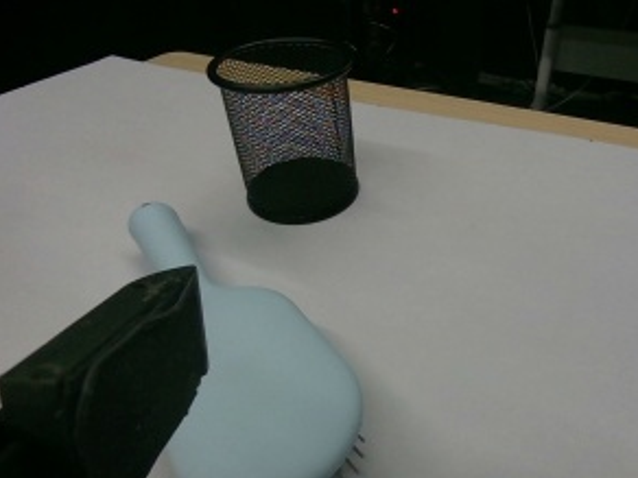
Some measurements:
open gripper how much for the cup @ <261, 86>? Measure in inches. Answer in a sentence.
The breadth of the cup @ <261, 86> is about 2.9 inches.
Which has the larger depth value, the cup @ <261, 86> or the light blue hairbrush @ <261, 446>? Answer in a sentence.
Looking at the cup @ <261, 86> and the light blue hairbrush @ <261, 446>, the one further back is the cup.
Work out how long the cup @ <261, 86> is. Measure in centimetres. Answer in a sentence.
Taking its longest dimension, the cup @ <261, 86> measures about 12.7 centimetres.
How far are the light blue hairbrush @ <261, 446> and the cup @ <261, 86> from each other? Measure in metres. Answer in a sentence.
As the crow flies, the light blue hairbrush @ <261, 446> to the cup @ <261, 86> is 0.189 metres.
